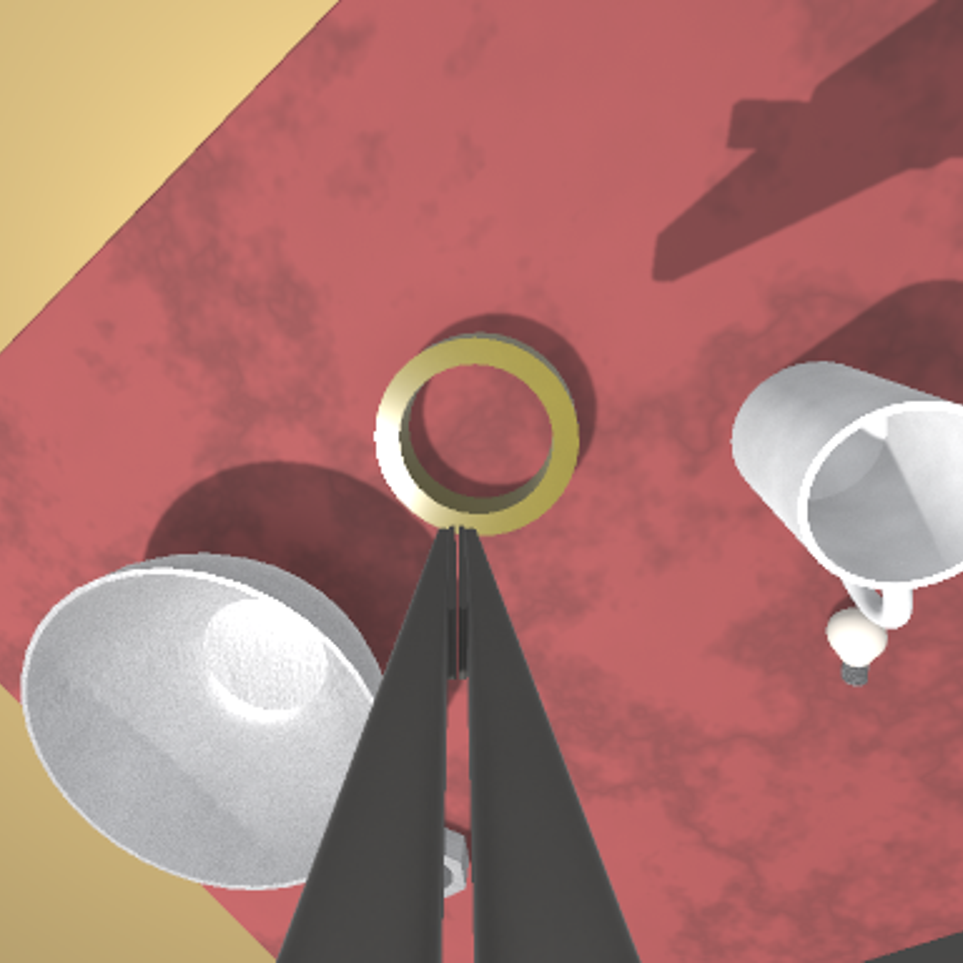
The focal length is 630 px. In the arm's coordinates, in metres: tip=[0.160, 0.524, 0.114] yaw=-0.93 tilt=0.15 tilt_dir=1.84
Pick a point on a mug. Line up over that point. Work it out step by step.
Mug: pixel (878, 480)
Spot straight below the gripper: (504, 408)
Error right in the picture ≈ 0.177 m
Error up in the picture ≈ -0.026 m
Picture right, in the arm's axes = (cos(yaw), sin(yaw)) = (cos(-0.93), sin(-0.93)) = (0.598, -0.802)
Picture up, in the arm's axes = (-sin(yaw), cos(yaw)) = (0.802, 0.598)
Move = error right × picture right + error up × picture up = 0.177 × (0.598, -0.802) + (-0.026) × (0.802, 0.598) = (0.085, -0.158) m
Goal = tip + move = (0.160, 0.524) + (0.085, -0.158) = (0.245, 0.366) m
Length of the move = √(0.085² + (-0.158)²) = 0.179 m
Lined up already (within 0.02 m)? 0.179 ≥ 0.02, so no
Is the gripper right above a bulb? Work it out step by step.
Bulb: pixel (856, 643)
Spot straight below the gripper: (504, 408)
Error right in the picture ≈ 0.179 m
Error up in the picture ≈ -0.108 m
Picture right, in the arm's axes = (cos(yaw), sin(yaw)) = (cos(-0.93), sin(-0.93)) = (0.598, -0.802)
Picture up, in the arm's axes = (-sin(yaw), cos(yaw)) = (0.802, 0.598)
Move = error right × picture right + error up × picture up = 0.179 × (0.598, -0.802) + (-0.108) × (0.802, 0.598) = (0.020, -0.208) m
Goal = tip + move = (0.160, 0.524) + (0.020, -0.208) = (0.180, 0.316) m
Length of the move = √(0.020² + (-0.208)²) = 0.209 m
Lined up (within 0.02 m)? 0.209 ≥ 0.02, so no
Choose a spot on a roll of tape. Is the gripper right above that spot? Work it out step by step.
Roll of tape: pixel (447, 500)
Spot straight below the gripper: (504, 408)
Error right in the picture ≈ -0.027 m
Error up in the picture ≈ -0.046 m
Picture right, in the arm's axes = (cos(yaw), sin(yaw)) = (cos(-0.93), sin(-0.93)) = (0.598, -0.802)
Picture up, in the arm's axes = (-sin(yaw), cos(yaw)) = (0.802, 0.598)
Move = error right × picture right + error up × picture up = -0.027 × (0.598, -0.802) + (-0.046) × (0.802, 0.598) = (-0.053, -0.006) m
Goal = tip + move = (0.160, 0.524) + (-0.053, -0.006) = (0.107, 0.518) m
Length of the move = √((-0.053)² + (-0.006)²) = 0.053 m
Lined up (within 0.02 m)? 0.053 ≥ 0.02, so no
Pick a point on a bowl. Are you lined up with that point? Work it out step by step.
Bowl: pixel (201, 713)
Spot straight below the gripper: (504, 408)
Error right in the picture ≈ -0.189 m
Error up in the picture ≈ -0.201 m
Picture right, in the arm's axes = (cos(yaw), sin(yaw)) = (cos(-0.93), sin(-0.93)) = (0.598, -0.802)
Picture up, in the arm's axes = (-sin(yaw), cos(yaw)) = (0.802, 0.598)
Move = error right × picture right + error up × picture up = -0.189 × (0.598, -0.802) + (-0.201) × (0.802, 0.598) = (-0.274, 0.031) m
Goal = tip + move = (0.160, 0.524) + (-0.274, 0.031) = (-0.114, 0.555) m
Length of the move = √((-0.274)² + 0.031²) = 0.276 m
Lined up (within 0.02 m)? 0.276 ≥ 0.02, so no
